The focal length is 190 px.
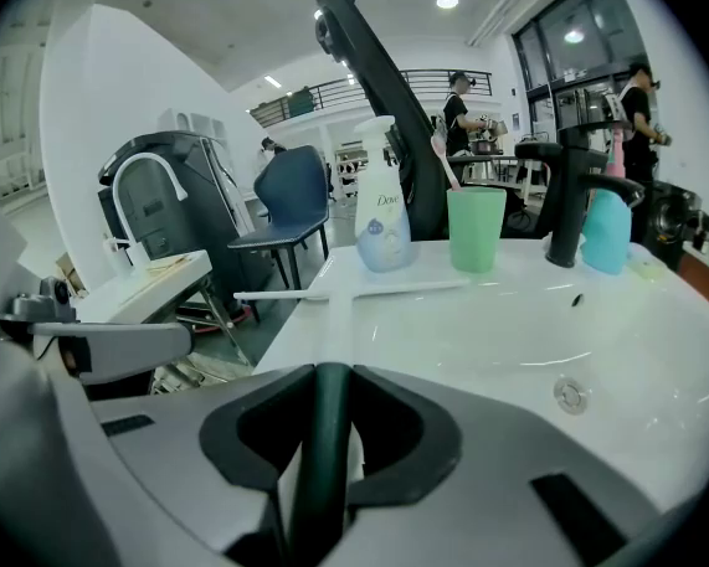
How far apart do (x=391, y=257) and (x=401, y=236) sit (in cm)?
2.7

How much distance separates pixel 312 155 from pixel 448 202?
0.873 metres

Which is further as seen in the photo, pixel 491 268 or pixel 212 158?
pixel 212 158

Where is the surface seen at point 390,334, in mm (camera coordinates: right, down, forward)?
(30, 42, 151)

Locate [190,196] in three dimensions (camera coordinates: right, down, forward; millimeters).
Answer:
(-730, -391, 611)

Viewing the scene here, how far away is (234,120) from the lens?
6.502ft

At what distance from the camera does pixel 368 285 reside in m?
0.210

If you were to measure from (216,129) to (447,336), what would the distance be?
3.188 meters

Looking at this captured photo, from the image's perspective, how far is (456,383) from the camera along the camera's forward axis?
0.347 feet

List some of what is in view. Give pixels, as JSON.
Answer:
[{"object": "blue cup", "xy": [607, 231]}]

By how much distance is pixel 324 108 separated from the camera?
3656mm

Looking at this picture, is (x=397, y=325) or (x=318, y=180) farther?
(x=318, y=180)

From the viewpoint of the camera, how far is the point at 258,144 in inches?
105.52

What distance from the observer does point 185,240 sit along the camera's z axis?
2.044 ft

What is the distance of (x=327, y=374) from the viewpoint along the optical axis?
0.099 meters

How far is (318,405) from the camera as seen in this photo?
3.66 inches

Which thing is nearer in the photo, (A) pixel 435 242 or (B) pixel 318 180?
(A) pixel 435 242

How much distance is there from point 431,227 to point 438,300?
23.2 centimetres
